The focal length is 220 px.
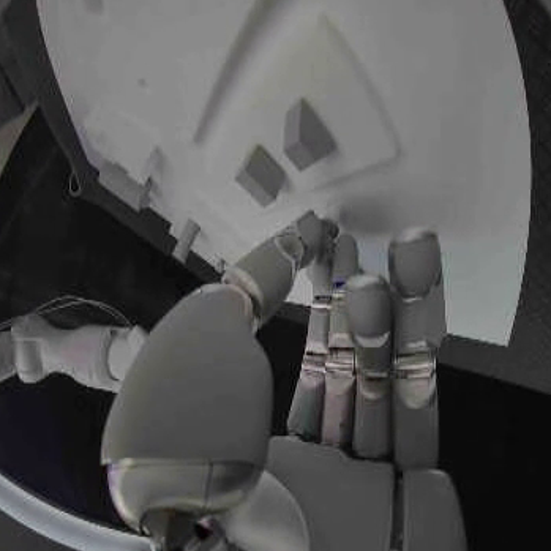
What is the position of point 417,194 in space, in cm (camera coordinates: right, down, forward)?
(6.7, -3.3, 8.8)

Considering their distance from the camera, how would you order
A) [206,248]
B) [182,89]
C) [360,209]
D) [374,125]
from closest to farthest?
[374,125] < [182,89] < [360,209] < [206,248]

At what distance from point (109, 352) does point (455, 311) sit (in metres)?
0.529

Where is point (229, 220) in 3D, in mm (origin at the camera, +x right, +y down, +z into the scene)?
(-45, -44, 210)

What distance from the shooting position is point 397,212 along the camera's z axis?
10.4 cm

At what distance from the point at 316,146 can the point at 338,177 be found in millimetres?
26

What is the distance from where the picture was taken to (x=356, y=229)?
135 millimetres

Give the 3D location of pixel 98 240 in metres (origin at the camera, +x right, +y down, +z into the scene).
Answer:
(-0.626, -0.123, 0.621)

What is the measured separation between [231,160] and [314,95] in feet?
0.227

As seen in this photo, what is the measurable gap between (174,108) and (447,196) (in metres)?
0.147

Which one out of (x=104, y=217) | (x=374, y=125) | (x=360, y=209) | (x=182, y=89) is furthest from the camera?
(x=104, y=217)

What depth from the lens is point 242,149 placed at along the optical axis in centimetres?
11.4

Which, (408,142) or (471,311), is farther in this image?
(471,311)

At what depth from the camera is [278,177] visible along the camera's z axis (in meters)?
0.111

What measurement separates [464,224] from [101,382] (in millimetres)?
538

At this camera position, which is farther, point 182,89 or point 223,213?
point 223,213

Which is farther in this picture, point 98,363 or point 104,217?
point 104,217

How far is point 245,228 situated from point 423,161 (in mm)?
164

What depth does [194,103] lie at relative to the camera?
0.099 metres

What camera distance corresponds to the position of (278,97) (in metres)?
0.079

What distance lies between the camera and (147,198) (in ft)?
0.841

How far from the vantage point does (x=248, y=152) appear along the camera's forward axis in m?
0.113

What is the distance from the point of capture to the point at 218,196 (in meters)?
0.183
